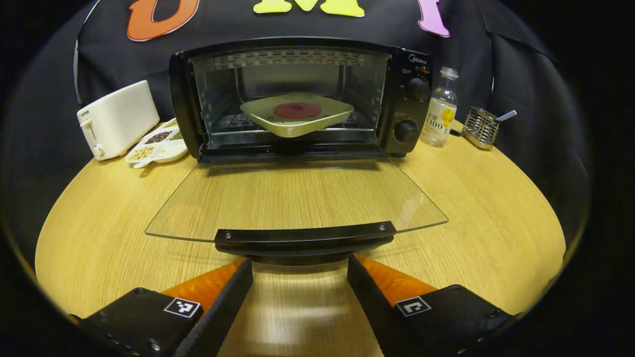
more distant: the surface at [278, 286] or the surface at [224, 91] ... the surface at [224, 91]
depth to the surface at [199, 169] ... 25.7 cm
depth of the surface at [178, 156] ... 26.3 cm
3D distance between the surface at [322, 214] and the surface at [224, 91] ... 27.5 cm
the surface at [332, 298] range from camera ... 13.2 cm
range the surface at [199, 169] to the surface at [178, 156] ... 5.8 cm
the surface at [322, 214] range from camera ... 20.5 cm
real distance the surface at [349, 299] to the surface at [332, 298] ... 1.4 cm
